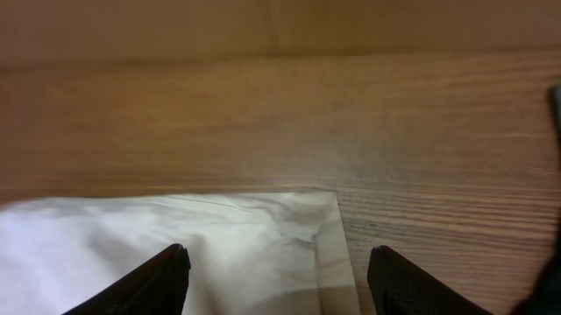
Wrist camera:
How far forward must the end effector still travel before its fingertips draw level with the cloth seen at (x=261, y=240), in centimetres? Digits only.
11.5
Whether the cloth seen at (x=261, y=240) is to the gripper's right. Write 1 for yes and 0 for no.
0
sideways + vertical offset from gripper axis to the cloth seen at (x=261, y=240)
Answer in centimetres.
left by 1.4 / down by 9.1
